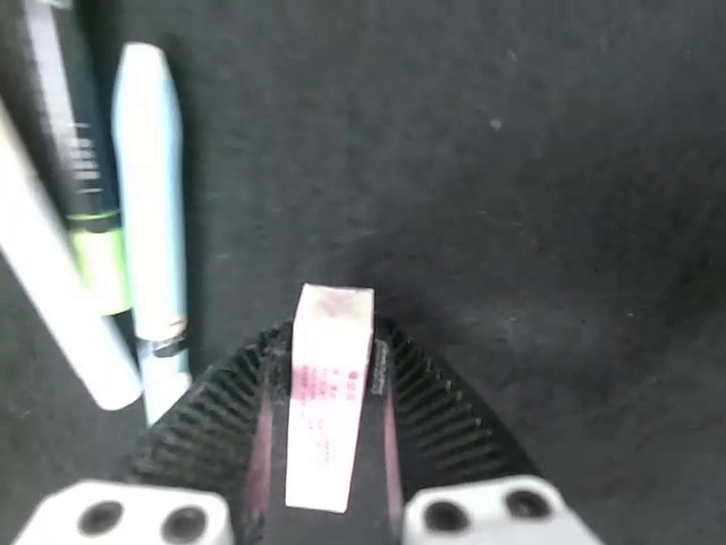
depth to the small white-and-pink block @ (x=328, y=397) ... 12.2cm
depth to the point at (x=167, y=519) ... 7.3cm
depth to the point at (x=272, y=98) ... 11.3cm
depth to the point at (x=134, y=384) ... 15.9cm
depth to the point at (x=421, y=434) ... 9.4cm
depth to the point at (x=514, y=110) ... 10.8cm
